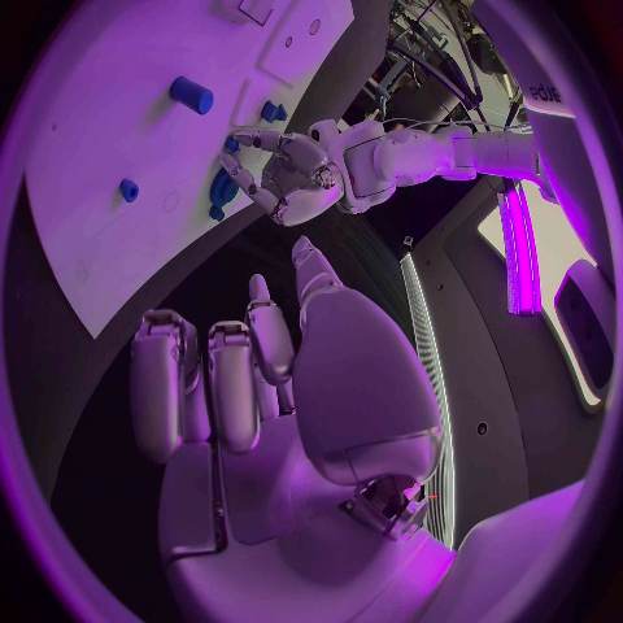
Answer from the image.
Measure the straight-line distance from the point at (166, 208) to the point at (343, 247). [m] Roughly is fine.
1.6 m
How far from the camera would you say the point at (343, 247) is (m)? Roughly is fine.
1.6 m
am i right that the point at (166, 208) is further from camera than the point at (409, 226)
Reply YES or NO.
NO
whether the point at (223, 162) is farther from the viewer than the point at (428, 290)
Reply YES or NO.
NO
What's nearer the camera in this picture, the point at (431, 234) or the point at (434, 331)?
the point at (434, 331)
